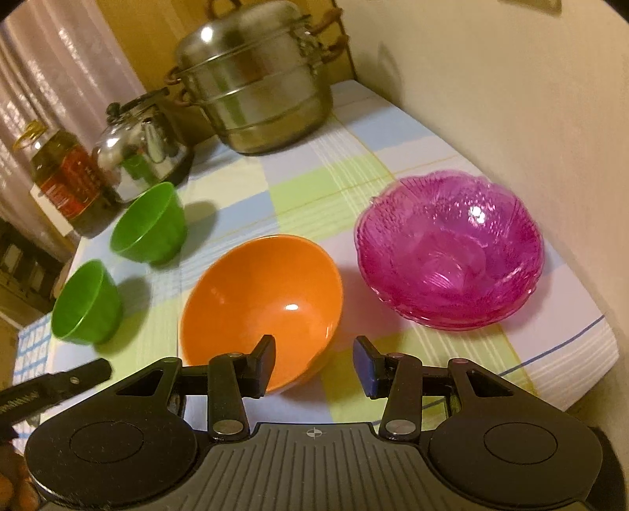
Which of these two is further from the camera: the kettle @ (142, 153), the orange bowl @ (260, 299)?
the kettle
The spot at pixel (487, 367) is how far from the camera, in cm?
around 21.8 centimeters
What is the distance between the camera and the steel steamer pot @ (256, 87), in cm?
around 42.1 centimeters
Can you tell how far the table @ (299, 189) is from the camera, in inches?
around 17.5 inches
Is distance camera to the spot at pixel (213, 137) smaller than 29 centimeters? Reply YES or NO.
NO
